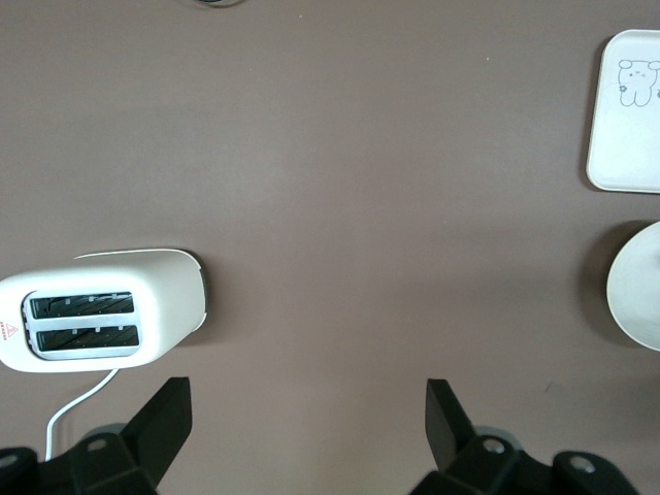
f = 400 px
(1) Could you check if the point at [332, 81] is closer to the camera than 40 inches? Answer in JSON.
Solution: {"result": true}
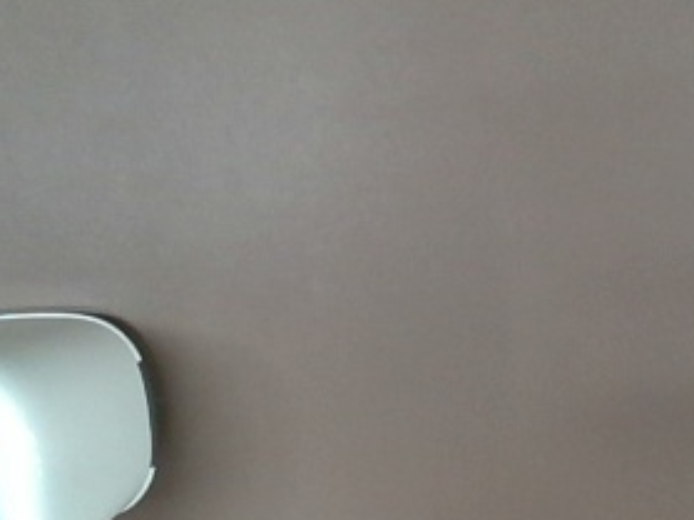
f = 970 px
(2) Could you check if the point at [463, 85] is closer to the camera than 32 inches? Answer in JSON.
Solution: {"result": true}
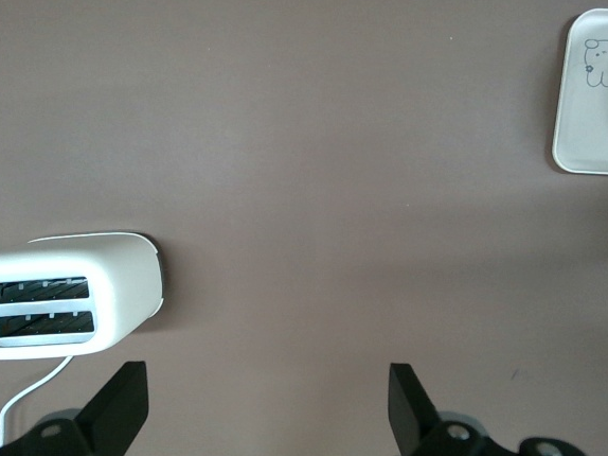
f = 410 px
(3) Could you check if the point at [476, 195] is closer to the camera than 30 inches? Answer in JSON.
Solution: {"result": true}
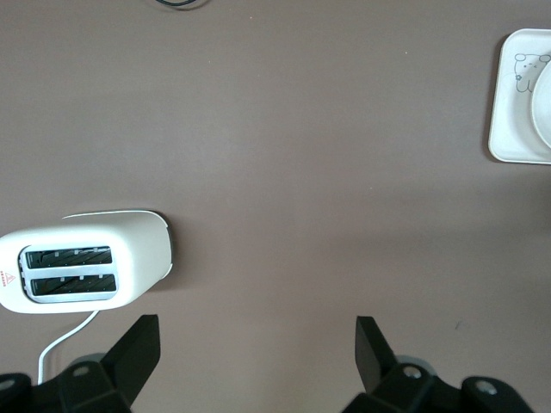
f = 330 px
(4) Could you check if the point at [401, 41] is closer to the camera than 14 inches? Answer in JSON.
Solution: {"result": false}
